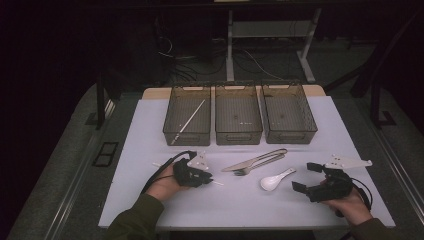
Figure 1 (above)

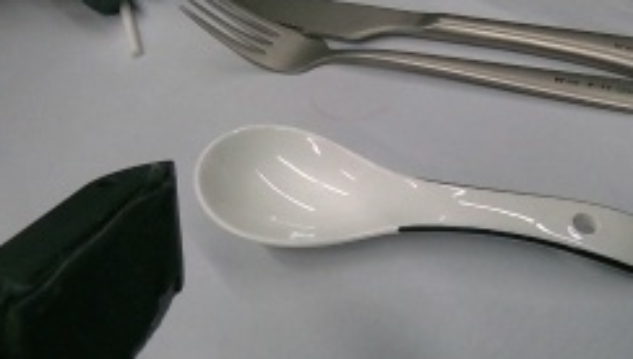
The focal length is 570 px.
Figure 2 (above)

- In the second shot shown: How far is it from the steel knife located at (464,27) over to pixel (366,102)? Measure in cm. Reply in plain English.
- The estimated distance from pixel (366,102) to the steel knife located at (464,27) is 4.9cm.
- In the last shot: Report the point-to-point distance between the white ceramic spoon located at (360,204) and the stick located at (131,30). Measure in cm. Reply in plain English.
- In the real scene, the white ceramic spoon located at (360,204) and the stick located at (131,30) are separated by 17.2cm, point to point.
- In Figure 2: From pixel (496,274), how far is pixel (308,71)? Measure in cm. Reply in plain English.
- A straight line from pixel (496,274) to pixel (308,71) would be 11.7cm long.
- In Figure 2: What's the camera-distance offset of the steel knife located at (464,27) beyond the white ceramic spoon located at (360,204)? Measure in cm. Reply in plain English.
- How much farther the steel knife located at (464,27) is than the white ceramic spoon located at (360,204) from the camera: 3.1cm.
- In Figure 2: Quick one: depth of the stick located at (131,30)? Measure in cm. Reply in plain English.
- Measured from the camera, the stick located at (131,30) is 28.8cm away.
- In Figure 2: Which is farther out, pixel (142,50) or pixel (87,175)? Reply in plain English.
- Of pixel (142,50) and pixel (87,175), the one farther from the camera is pixel (142,50).
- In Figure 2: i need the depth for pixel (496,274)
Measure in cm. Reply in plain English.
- Pixel (496,274) sits 15.3cm from the camera.
